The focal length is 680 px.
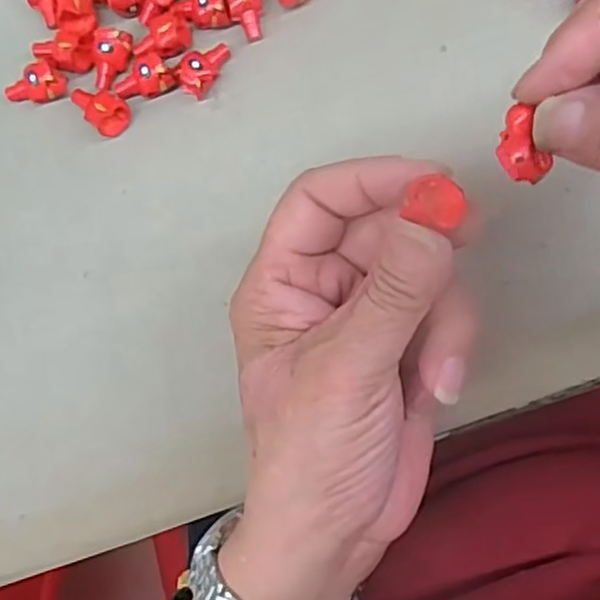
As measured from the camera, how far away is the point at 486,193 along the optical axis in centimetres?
28.2

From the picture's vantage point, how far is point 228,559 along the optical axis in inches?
8.98

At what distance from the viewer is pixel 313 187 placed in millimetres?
211

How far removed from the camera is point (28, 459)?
0.297 meters

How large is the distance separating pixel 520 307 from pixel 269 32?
0.160 m

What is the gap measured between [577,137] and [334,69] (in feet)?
0.476

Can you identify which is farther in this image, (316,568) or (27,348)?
(27,348)

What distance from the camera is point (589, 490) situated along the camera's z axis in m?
0.276

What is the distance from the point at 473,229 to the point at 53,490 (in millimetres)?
211

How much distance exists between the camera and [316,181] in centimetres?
21.1

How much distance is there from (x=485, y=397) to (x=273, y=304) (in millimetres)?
126

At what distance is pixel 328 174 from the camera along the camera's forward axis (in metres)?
0.209

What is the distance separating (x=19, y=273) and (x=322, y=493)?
6.82 inches

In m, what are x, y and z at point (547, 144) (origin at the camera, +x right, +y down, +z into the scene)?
(0.063, -0.039, 0.171)

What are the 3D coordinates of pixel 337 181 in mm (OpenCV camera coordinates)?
(11, -36, 208)

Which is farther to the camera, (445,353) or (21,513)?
(21,513)

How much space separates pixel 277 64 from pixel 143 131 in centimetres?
6.5

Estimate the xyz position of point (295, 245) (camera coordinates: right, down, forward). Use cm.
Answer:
(-0.1, -1.7, 21.1)

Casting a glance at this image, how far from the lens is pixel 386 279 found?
0.649ft

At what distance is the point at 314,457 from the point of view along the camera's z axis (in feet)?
0.653
